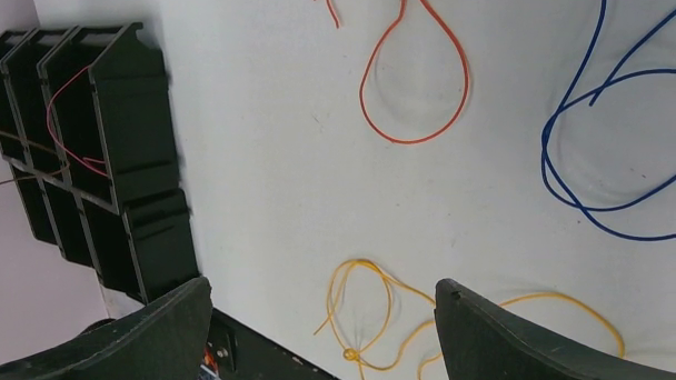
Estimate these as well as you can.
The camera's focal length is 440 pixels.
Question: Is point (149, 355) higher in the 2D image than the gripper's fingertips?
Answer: No.

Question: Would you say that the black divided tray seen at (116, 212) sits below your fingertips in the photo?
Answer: No.

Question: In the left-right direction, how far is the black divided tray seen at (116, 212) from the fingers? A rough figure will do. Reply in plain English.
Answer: Centering the tool tip on the black divided tray seen at (116, 212) calls for a sideways translation of 211 millimetres to the left.

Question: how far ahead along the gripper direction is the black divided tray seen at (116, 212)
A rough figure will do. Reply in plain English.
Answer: Along the tool axis, the black divided tray seen at (116, 212) sits beyond the tool tip by 213 millimetres.

